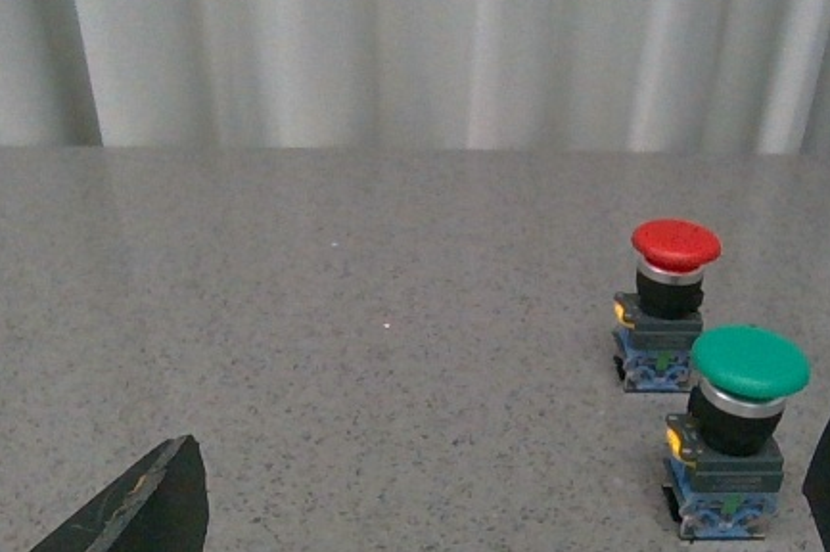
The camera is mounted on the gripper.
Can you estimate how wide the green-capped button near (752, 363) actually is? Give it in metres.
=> Around 0.037 m.
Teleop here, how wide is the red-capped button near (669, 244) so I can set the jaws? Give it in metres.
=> Around 0.037 m.
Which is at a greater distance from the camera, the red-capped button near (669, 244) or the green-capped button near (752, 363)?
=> The red-capped button.
